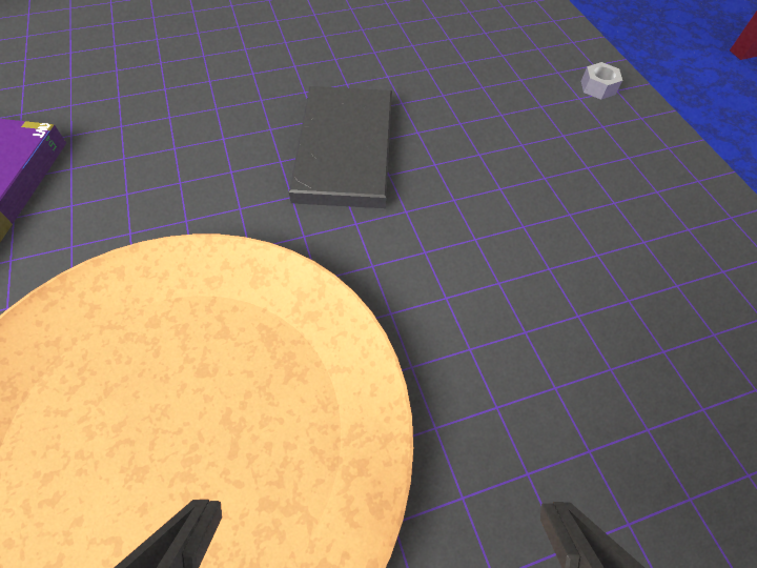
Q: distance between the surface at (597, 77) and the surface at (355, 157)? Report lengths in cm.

13

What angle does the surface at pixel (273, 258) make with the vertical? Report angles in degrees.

62

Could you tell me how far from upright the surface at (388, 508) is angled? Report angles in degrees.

63

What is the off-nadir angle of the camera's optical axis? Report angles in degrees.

32

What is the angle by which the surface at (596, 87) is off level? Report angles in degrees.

89

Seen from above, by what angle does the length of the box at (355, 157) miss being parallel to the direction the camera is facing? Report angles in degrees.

0

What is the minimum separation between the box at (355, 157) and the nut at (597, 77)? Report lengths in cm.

10

